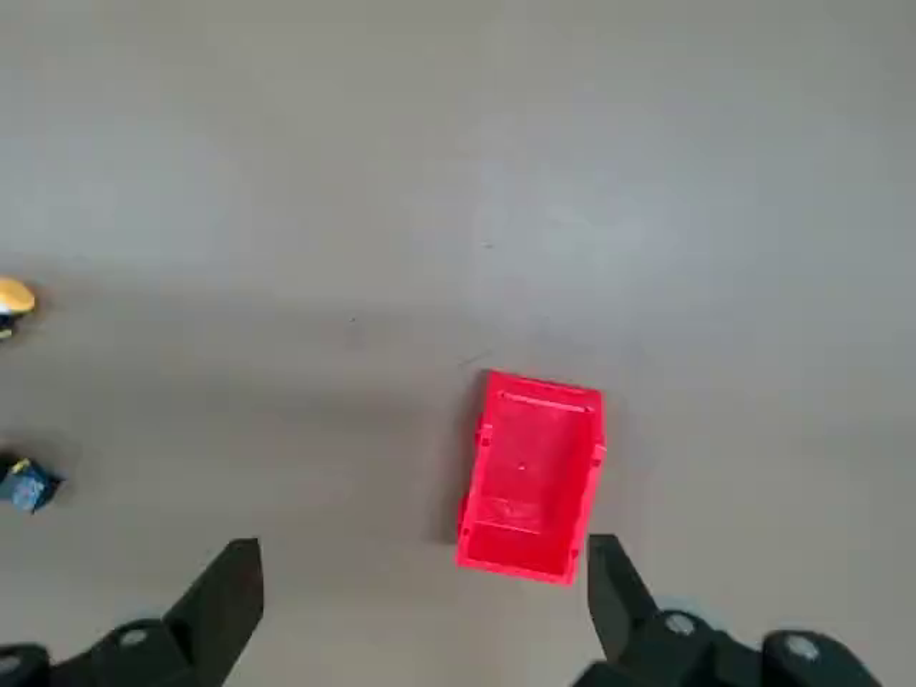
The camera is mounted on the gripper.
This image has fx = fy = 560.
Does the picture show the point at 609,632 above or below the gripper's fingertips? The point at 609,632 appears below the gripper's fingertips in the picture.
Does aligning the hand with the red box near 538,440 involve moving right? yes
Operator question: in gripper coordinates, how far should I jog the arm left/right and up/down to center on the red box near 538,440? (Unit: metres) Shift 0.087 metres right and 0.087 metres down.
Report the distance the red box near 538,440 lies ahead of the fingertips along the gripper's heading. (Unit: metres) The red box near 538,440: 0.397 metres.
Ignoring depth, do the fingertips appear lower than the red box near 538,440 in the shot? Yes.
